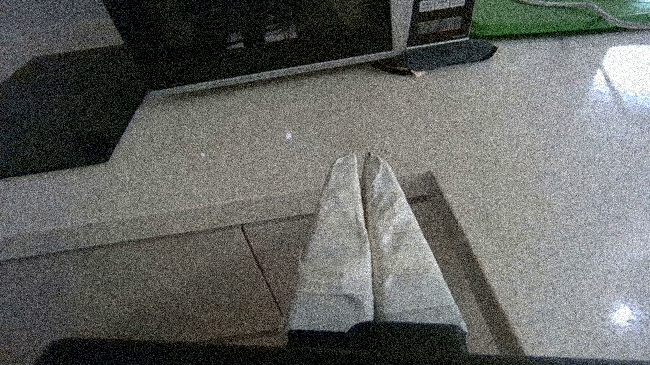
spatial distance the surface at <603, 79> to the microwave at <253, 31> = 47.9 centimetres
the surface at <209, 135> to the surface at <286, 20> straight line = 18.6 centimetres
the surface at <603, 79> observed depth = 43.6 centimetres
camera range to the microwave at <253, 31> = 43.7 centimetres
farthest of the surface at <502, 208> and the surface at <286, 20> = The surface at <286, 20>
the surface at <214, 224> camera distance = 35.8 centimetres
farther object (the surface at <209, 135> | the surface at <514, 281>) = The surface at <209, 135>
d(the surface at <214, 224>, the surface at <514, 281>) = 29.2 centimetres
